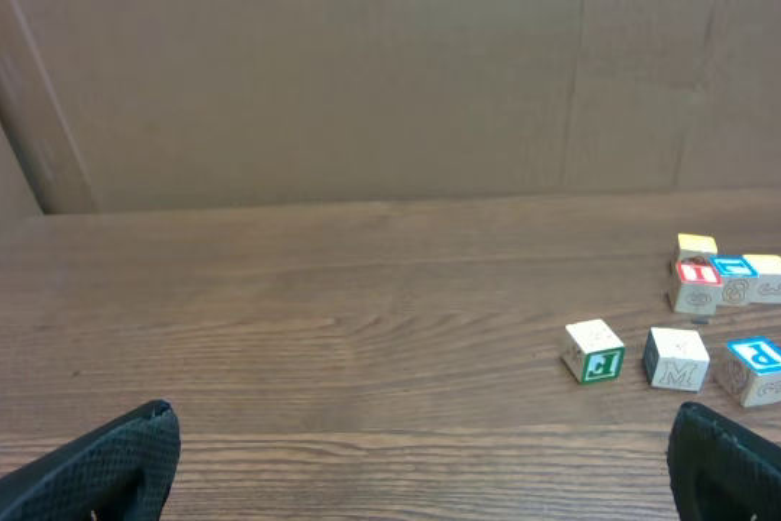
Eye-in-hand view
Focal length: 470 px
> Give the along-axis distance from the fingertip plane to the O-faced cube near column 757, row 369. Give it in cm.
15.8 cm
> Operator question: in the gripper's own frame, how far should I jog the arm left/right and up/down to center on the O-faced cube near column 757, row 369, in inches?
8.3 in right, 4.5 in down
